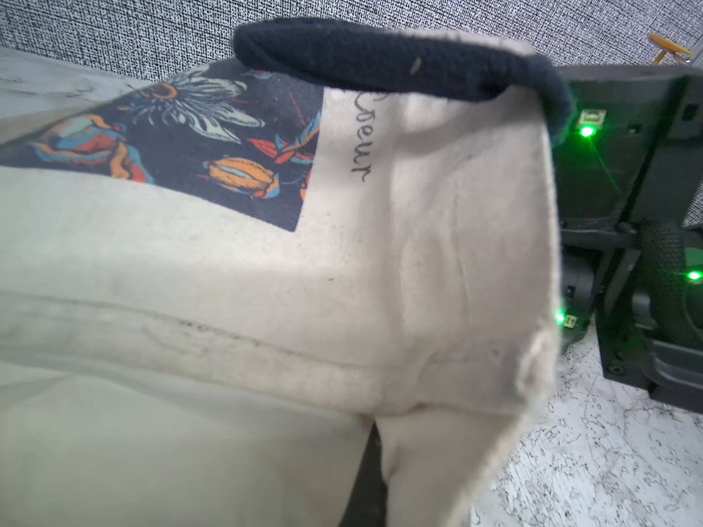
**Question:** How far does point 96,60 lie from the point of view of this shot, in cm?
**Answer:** 45.5

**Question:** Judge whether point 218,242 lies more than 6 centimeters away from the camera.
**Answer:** Yes.

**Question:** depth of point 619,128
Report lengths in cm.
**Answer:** 8.7

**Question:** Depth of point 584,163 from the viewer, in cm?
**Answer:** 9.5

